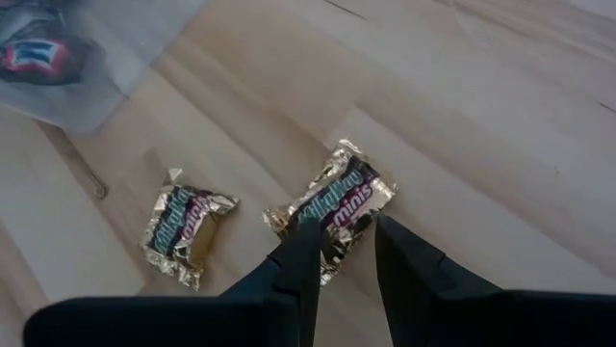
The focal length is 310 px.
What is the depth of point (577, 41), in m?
0.127
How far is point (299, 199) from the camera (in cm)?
12.7
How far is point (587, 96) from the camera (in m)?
0.120
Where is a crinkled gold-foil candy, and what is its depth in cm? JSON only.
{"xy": [191, 208], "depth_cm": 12.8}
